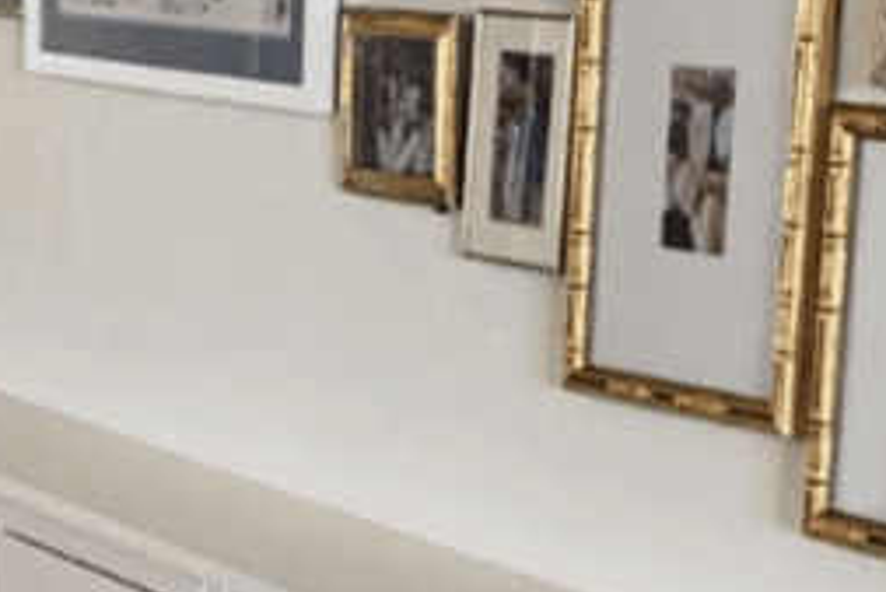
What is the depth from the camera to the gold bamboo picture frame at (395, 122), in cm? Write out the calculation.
Edge pixels: (406, 10), (397, 203)
Physical span parallel to the image plane ≈ 16.2 cm
Span in the image = √((406 - 397)² + (203 - 10)²) = 193 px
Focal length ≈ 3470 px
Distance = focal length · physical span / span in the image = 3470 · 16.2 / 193 = 291.3 cm
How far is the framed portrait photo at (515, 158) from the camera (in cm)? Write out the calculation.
Edge pixels: (526, 13), (507, 266)
Physical span parallel to the image plane ≈ 20.1 cm
Span in the image = √((526 - 507)² + (266 - 13)²) = 254 px
Distance = focal length · physical span / span in the image = 3470 · 20.1 / 254 = 274.6 cm
